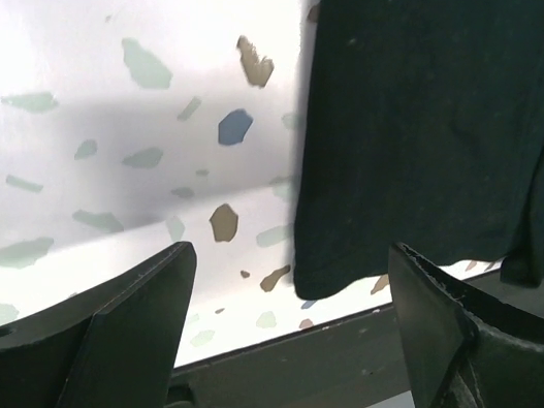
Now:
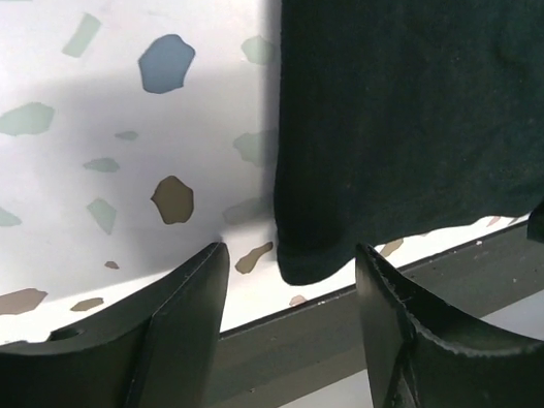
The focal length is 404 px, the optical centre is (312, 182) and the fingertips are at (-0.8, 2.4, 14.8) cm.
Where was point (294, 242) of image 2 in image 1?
[307, 263]
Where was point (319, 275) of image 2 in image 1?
[326, 292]
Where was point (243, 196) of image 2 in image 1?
[272, 224]
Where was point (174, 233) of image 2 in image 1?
[221, 250]
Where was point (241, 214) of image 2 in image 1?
[269, 239]
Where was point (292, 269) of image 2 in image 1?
[305, 285]
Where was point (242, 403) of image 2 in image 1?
out of view
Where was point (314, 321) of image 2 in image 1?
[319, 346]
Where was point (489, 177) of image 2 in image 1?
[460, 222]
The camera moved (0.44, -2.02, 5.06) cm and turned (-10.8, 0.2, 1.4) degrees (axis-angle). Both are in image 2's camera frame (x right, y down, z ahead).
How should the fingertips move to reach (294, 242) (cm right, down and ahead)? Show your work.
Same point in image 1: (307, 263)
Lens distortion: small
Corrected for the turn = (307, 263) rotated by (10.8, -0.2, -1.4) degrees = (307, 186)
Shift in y = 186 - 242 = -56 px
Pixels from centre = 186 - 182 = 4 px
Depth = (focal length × move down - pixels from centre × move ahead) / shift = (404 × (-2.02) - 4 × 5.06) / (-56) = (-816.08 - 20.24) / (-56) = -836.32 / (-56) = 14.9 cm
Right of the camera = (x - centre x) × depth / focal length = (294 - 312) × 14.9 / 404 = -0.7 cm
Down from the camera = (y - centre y) × depth / focal length = (242 - 182) × 14.9 / 404 = 2.2 cm
From the fingertips = (right, down, depth) - fingertips = (-0.7, 2.2, 14.9) - (-0.8, 2.4, 14.8) = (0.1, -0.2, 0.1) cm
Between the fingers? yes
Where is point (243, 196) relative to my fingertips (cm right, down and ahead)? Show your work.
Same point in image 1: (272, 224)
Lens distortion: small
Corrected for the turn = (272, 224) rotated by (10.8, -0.2, -1.4) degrees = (271, 149)
Shift in y = 149 - 196 = -47 px
Pixels from centre = 149 - 182 = -33 px
Depth = (focal length × move down - pixels from centre × move ahead) / shift = (404 × (-2.02) - (-33) × 5.06) / (-47) = (-816.08 - (-166.98)) / (-47) = -649.1 / (-47) = 13.8 cm
Right of the camera = (x - centre x) × depth / focal length = (243 - 312) × 13.8 / 404 = -2.4 cm
Down from the camera = (y - centre y) × depth / focal length = (196 - 182) × 13.8 / 404 = 0.5 cm
From the fingertips = (right, down, depth) - fingertips = (-2.4, 0.5, 13.8) - (-0.8, 2.4, 14.8) = (-1.6, -1.9, -1.0) cm
Between the fingers? no
